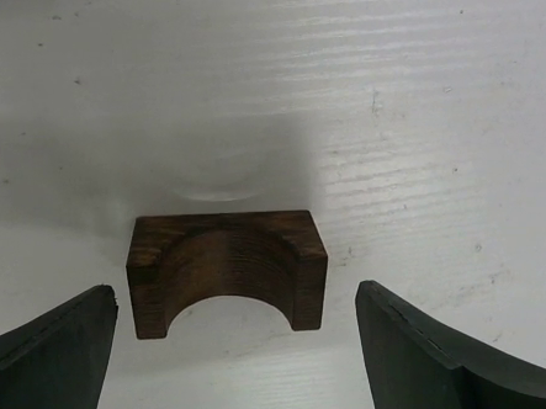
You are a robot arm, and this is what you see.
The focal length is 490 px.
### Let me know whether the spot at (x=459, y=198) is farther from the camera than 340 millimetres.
no

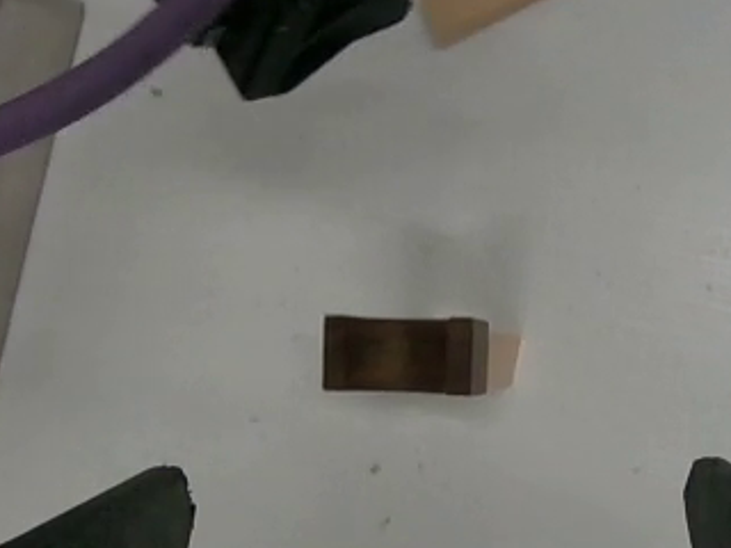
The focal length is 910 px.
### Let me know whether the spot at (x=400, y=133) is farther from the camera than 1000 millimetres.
no

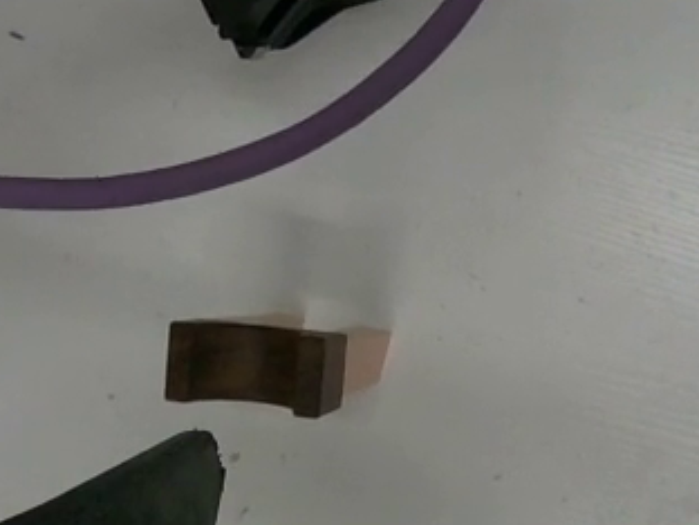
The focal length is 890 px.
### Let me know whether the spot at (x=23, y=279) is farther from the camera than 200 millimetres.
yes

